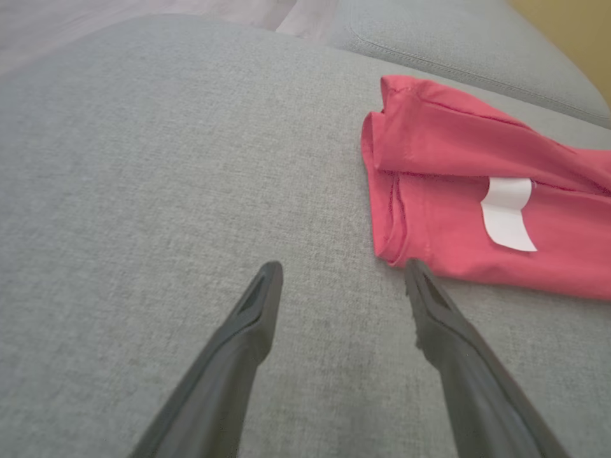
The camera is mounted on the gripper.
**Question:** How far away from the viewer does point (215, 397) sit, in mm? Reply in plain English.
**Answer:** Point (215, 397) sits 63 millimeters from the camera.

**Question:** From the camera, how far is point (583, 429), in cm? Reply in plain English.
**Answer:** The depth of point (583, 429) is 11 centimeters.

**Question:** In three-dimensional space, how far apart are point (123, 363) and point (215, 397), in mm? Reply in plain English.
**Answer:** The actual distance between point (123, 363) and point (215, 397) is close to 72 millimeters.

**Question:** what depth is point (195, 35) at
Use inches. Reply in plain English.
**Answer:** Point (195, 35) lies at roughly 12 inches from the camera.

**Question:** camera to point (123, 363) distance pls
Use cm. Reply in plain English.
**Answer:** Looking through the camera, point (123, 363) is about 11 centimeters away.

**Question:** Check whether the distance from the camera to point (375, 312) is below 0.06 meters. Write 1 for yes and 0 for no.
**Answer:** 0

